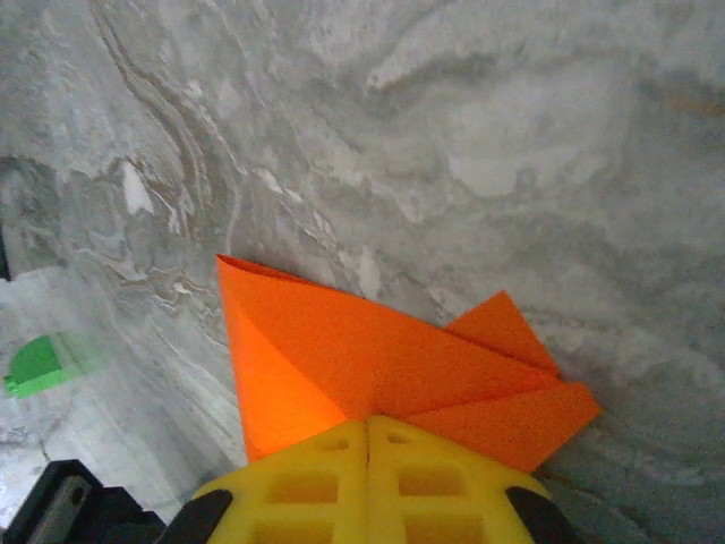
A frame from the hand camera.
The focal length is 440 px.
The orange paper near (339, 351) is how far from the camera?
94 mm
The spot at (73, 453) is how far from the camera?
419 mm
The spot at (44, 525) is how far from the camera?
149 mm
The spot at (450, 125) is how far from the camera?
64 mm
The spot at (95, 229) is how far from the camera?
188 mm
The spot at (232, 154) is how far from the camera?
103 mm
